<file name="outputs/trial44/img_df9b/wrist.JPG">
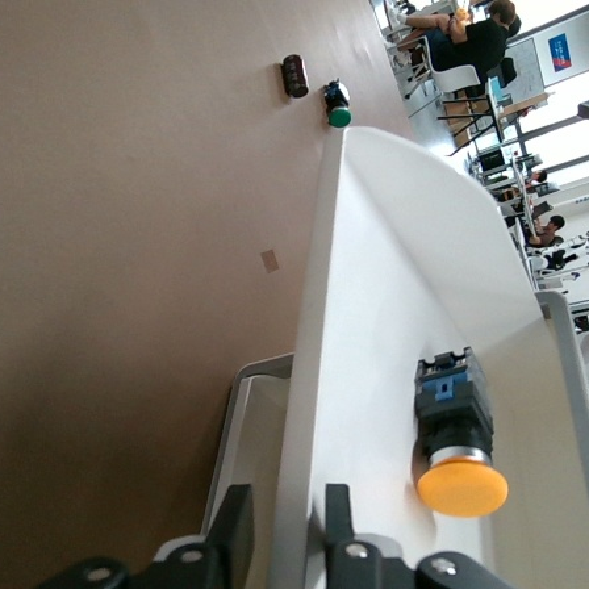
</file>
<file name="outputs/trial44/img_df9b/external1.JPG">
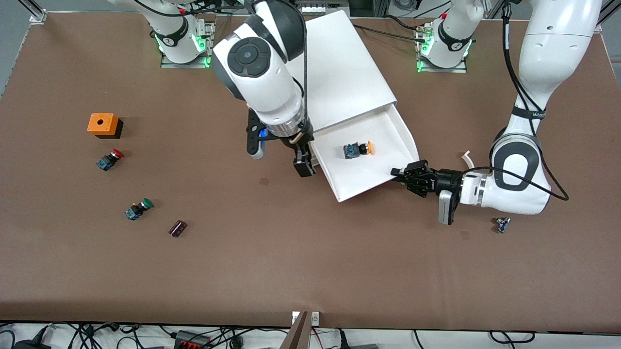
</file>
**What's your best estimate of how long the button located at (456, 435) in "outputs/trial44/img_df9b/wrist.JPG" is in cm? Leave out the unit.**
8

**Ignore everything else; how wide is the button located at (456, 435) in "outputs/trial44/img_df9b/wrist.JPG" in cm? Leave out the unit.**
4

